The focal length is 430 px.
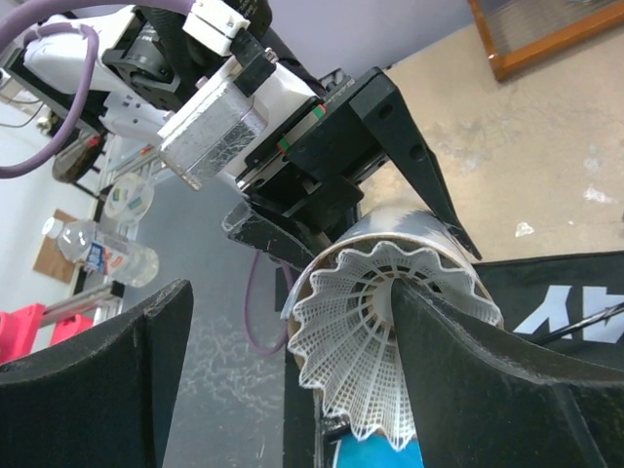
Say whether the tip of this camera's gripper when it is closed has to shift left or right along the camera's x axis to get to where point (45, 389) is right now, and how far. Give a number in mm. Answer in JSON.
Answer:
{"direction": "left", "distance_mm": 32}

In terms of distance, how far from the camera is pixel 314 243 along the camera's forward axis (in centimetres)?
25.3

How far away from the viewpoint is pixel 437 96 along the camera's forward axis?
59.0 cm

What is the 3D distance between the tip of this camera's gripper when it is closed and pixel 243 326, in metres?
0.466

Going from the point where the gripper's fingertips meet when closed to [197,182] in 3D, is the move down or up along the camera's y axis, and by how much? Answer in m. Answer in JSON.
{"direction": "up", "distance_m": 0.038}

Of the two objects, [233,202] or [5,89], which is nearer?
[233,202]

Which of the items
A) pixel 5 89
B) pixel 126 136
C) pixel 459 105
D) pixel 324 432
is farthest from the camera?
pixel 5 89

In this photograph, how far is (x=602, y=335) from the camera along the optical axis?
1.175 feet

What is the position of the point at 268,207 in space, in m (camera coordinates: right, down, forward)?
(-0.025, -0.016, 0.247)

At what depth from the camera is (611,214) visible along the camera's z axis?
1.319 ft

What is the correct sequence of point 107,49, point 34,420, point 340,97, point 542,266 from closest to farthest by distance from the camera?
point 34,420, point 340,97, point 107,49, point 542,266

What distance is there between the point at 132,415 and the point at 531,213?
44.8 cm

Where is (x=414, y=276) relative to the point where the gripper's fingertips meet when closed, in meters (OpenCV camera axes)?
(0.040, -0.004, -0.015)

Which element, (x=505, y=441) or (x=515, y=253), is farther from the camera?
(x=515, y=253)

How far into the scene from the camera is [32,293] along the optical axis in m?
2.402

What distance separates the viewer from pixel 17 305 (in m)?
2.322

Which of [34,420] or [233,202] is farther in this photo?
[233,202]

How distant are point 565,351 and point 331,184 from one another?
268 millimetres

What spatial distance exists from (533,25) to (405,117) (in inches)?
17.89

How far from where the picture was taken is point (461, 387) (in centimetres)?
8.8

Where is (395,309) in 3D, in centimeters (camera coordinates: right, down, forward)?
(2.9, 2.6, 14.7)

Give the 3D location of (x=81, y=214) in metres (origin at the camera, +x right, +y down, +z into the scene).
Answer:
(-1.557, -0.135, 2.791)

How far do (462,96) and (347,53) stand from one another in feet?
0.764

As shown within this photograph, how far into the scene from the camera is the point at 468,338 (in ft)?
0.296

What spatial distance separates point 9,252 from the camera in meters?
2.358

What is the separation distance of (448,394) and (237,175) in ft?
0.543

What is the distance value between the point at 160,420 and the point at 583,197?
0.446 m
